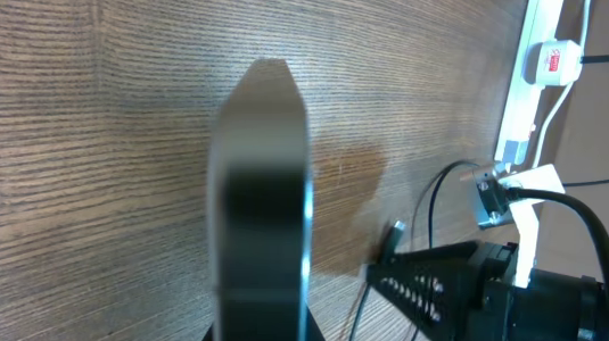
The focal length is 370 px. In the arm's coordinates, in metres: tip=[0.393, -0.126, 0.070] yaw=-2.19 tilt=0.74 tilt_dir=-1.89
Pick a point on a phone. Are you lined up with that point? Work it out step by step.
Phone: pixel (265, 210)
Going straight down, the gripper lands at: (132, 218)
Gap right in the image ≈ -0.022 m, ignoring height (the point only appears right of the landing spot because of the viewpoint)
Gap up in the image ≈ 0.038 m
Image right, in the arm's axes = (cos(yaw), sin(yaw)) = (cos(-2.19), sin(-2.19)) = (-0.580, -0.814)
Image up, in the arm's axes = (-sin(yaw), cos(yaw)) = (0.814, -0.580)
Move = gap right · image right + gap up · image up = -0.022 · (-0.580, -0.814) + 0.038 · (0.814, -0.580) = (0.044, -0.004) m
Target = tip + move = (0.393, -0.126) + (0.044, -0.004) = (0.437, -0.130) m
Length of the move = √(0.044² + (-0.004)²) = 0.044 m
Lined up (within 0.02 m)? 0.044 ≥ 0.02, so no
